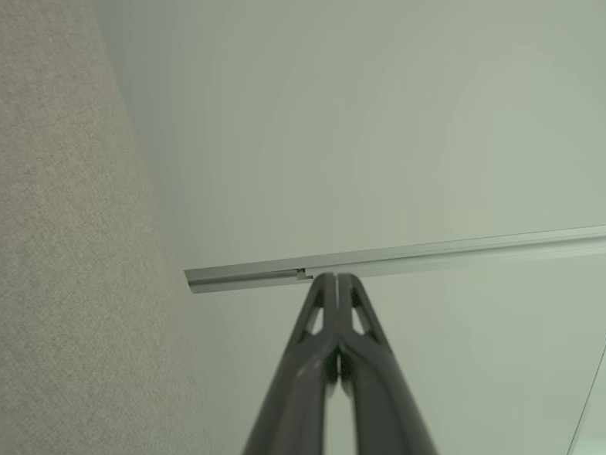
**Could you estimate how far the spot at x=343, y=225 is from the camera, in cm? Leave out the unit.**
73.1

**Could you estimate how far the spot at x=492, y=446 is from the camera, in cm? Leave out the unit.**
94.3

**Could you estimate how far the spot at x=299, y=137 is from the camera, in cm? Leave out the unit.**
67.2

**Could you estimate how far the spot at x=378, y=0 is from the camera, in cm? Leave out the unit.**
58.5

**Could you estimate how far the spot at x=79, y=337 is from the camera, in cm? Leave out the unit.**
24.3

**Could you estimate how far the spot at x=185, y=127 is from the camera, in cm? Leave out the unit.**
67.4

